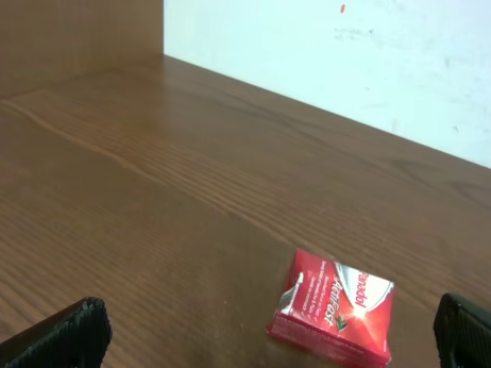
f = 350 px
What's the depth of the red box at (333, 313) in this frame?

24.8 cm.

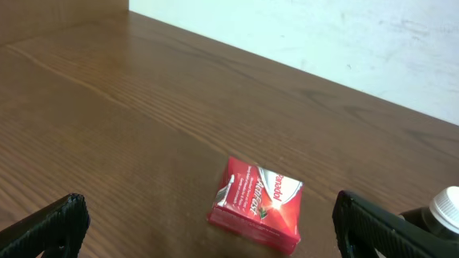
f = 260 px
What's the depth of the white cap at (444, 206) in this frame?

19.0 cm.

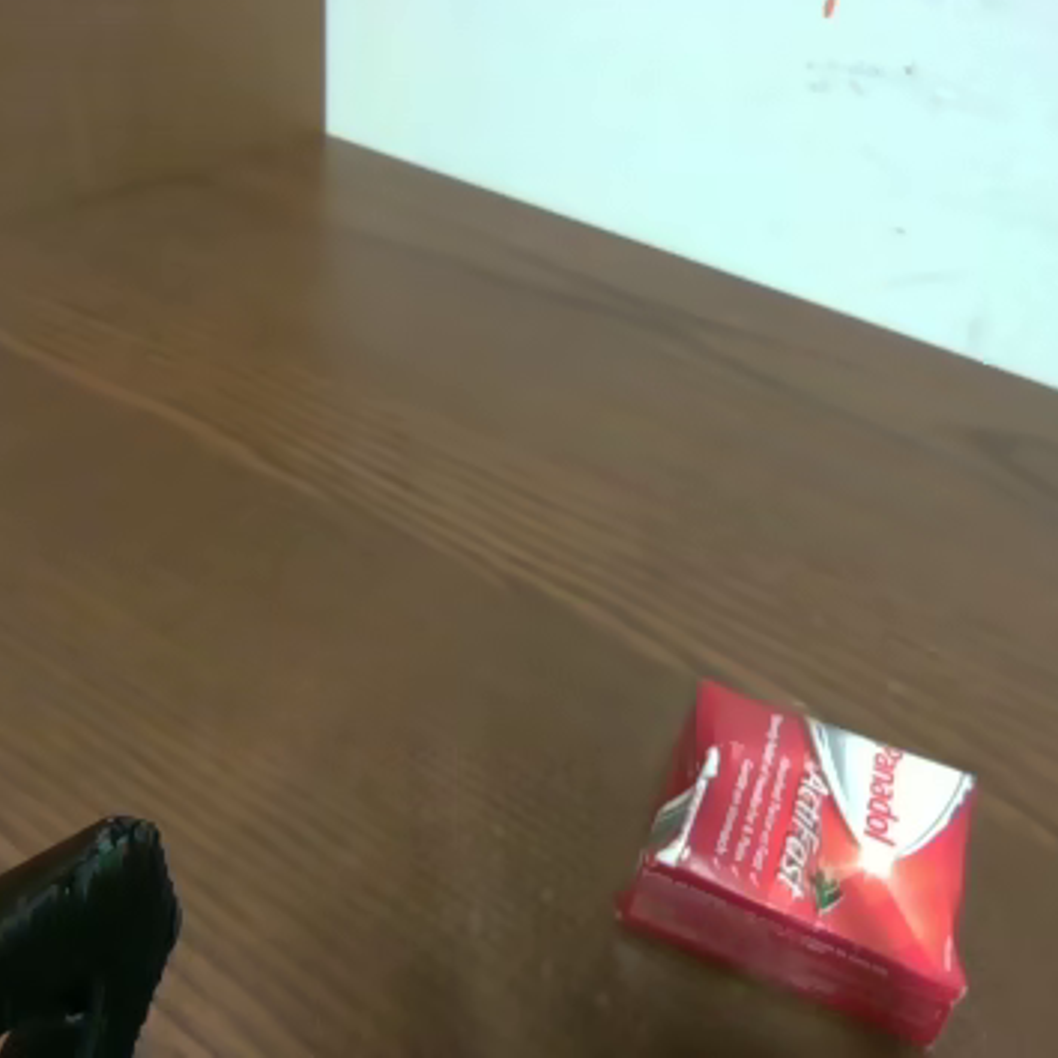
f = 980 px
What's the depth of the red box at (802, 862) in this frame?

24.8 cm.

